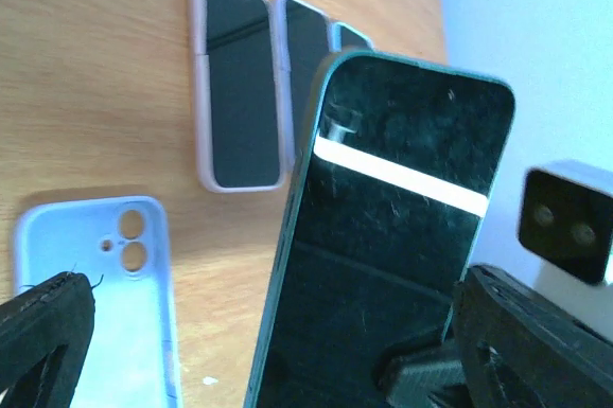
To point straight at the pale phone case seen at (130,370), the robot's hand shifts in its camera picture down.
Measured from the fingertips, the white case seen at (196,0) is 0.230m away.
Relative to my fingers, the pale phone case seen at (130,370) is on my left.
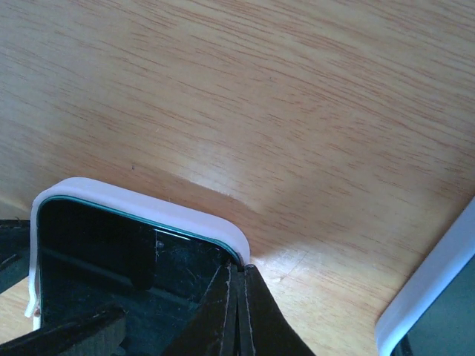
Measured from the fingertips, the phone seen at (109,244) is 0.045m away.
